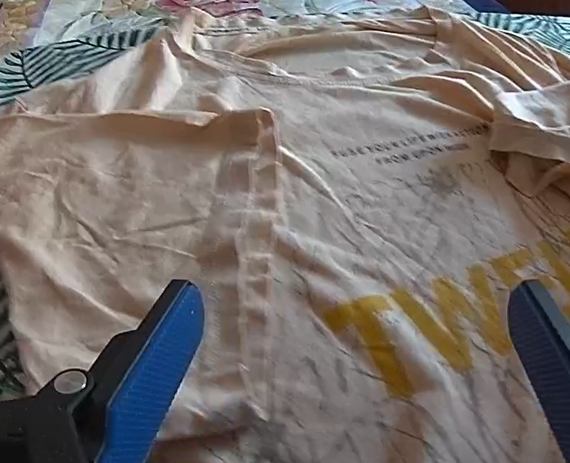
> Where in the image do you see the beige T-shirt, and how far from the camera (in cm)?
x=366, y=252, 21.1 centimetres
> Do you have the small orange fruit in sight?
No
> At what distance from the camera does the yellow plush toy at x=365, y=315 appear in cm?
Not visible
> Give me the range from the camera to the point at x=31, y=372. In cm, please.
16.1
